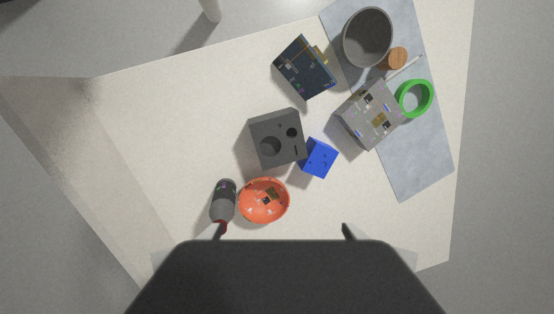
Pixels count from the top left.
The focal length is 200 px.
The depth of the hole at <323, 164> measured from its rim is 4 mm.
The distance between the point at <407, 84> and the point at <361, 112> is 145 mm.
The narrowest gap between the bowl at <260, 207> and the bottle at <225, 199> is 6 mm.
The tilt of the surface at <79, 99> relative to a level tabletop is 90°.
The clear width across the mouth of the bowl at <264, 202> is 130 mm.
